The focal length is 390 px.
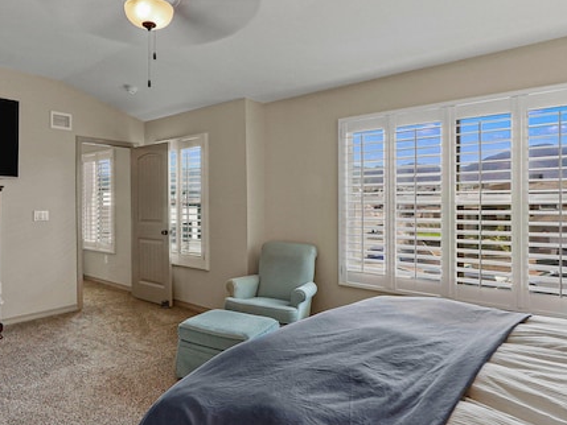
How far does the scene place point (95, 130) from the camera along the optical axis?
183 inches

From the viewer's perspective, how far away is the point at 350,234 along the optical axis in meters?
3.90

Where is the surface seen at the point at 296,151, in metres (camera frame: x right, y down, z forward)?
(0.12, -0.67, 4.23)

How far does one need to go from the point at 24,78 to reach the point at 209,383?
166 inches

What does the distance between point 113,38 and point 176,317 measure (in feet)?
9.85

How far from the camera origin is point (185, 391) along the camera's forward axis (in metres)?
1.22

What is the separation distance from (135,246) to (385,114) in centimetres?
358

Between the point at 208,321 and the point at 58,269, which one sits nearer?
the point at 208,321

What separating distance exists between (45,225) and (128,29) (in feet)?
8.25

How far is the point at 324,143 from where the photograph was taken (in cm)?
403

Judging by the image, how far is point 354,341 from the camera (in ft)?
5.44

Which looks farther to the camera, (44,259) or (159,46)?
(44,259)

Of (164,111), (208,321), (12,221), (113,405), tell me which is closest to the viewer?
(113,405)

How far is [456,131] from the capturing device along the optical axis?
3338mm

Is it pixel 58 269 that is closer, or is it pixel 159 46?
pixel 159 46

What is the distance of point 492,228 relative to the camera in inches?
127

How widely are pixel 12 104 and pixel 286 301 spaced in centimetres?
352

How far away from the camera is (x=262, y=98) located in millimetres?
4283

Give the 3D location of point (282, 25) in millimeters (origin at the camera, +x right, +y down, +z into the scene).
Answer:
(-21, -1423, 2925)

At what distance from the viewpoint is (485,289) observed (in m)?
3.29

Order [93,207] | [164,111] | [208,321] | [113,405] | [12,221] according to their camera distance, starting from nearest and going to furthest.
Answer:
[113,405] < [208,321] < [12,221] < [164,111] < [93,207]

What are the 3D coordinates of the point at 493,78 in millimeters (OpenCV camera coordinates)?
(1588, -1040, 3198)

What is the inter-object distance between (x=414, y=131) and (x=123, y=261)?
435 centimetres
